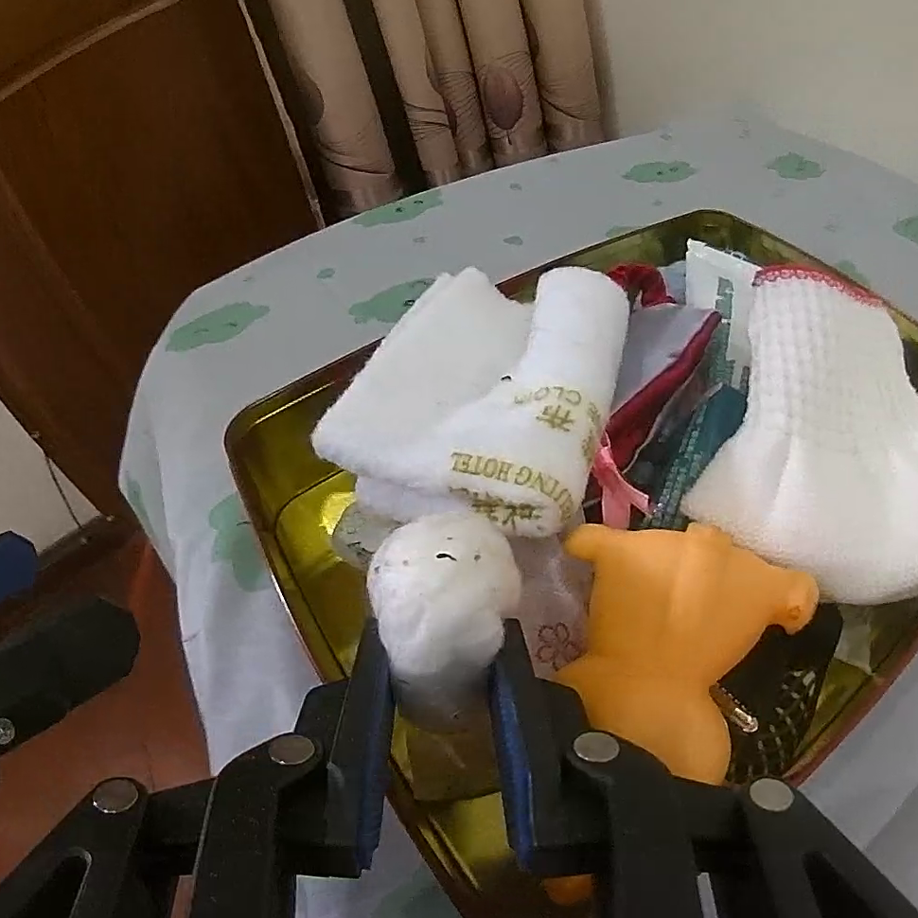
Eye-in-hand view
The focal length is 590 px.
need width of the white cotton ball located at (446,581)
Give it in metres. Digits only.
0.027
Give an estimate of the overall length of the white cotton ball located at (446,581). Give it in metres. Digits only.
0.040
